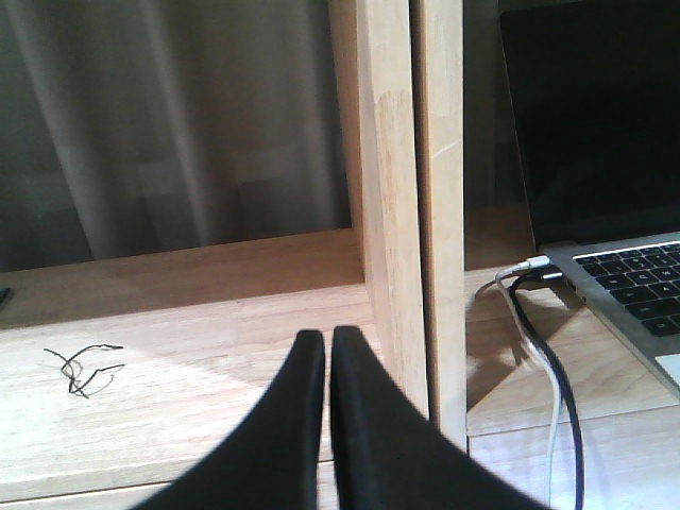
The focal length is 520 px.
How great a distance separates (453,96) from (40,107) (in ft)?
1.70

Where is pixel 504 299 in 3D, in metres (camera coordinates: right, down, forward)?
(0.145, 0.054, 0.434)

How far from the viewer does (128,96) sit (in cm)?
58.7

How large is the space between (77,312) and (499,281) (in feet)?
1.24

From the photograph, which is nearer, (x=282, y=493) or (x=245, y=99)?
(x=282, y=493)

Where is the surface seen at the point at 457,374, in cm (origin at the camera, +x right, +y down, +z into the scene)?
(7.6, 8.4, 31.2)

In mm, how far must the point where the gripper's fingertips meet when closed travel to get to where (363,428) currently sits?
44

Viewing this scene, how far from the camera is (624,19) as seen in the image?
1.566 ft

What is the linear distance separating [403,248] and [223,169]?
0.41m

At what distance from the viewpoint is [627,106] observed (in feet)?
1.58

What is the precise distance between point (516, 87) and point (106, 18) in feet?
1.38

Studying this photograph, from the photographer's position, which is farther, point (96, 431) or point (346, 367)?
point (96, 431)

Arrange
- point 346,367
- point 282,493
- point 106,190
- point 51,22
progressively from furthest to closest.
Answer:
point 106,190 → point 51,22 → point 346,367 → point 282,493

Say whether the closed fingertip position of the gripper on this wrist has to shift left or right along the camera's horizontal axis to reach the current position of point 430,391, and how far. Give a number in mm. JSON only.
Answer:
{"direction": "right", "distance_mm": 63}

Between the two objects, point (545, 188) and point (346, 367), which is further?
point (545, 188)

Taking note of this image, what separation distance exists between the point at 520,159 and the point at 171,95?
0.38m

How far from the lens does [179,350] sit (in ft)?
1.36

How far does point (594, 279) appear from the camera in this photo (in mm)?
419

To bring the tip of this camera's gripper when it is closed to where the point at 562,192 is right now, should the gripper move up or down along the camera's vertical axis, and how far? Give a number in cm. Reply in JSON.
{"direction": "up", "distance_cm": 6.7}

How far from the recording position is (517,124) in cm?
48.6

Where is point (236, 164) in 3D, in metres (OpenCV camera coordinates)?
(-0.110, -0.083, 0.631)

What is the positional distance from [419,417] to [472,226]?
50.9 centimetres

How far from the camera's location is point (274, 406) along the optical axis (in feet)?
0.27

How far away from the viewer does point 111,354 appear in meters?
0.42

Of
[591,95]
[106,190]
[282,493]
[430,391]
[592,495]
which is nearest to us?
[282,493]

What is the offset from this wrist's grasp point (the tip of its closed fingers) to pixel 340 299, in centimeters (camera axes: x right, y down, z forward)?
(1.0, 2.7, 33.4)

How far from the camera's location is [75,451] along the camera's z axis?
0.33m
